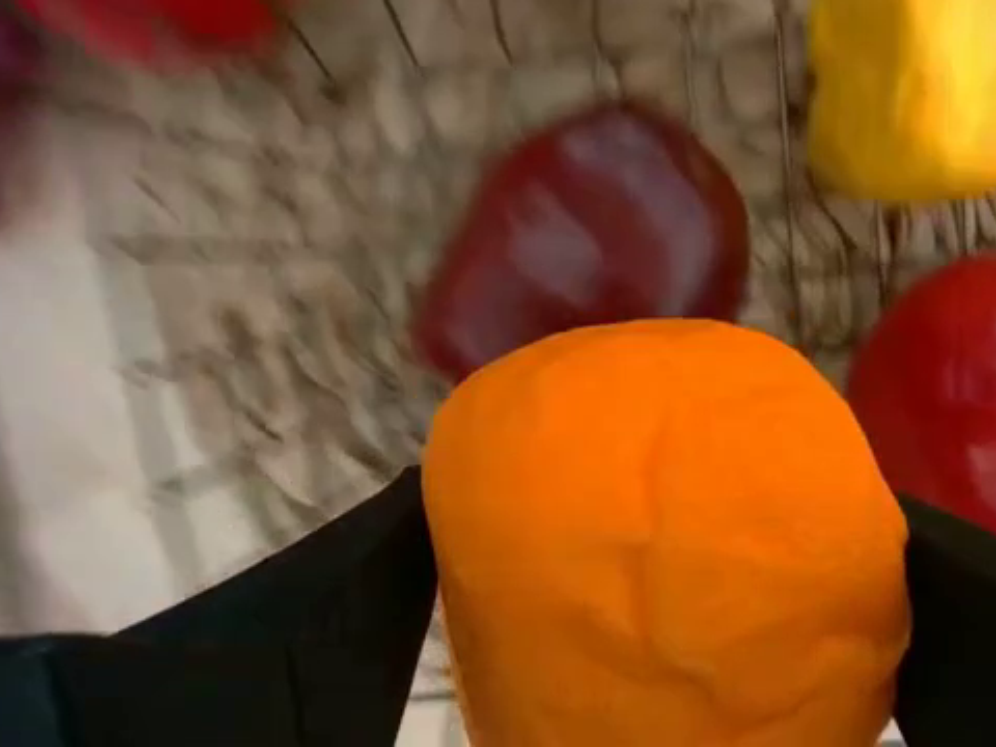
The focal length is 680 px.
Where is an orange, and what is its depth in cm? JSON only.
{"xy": [669, 526], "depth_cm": 7.4}
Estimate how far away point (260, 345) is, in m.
0.22
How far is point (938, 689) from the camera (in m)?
0.08
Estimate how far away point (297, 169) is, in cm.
21.4
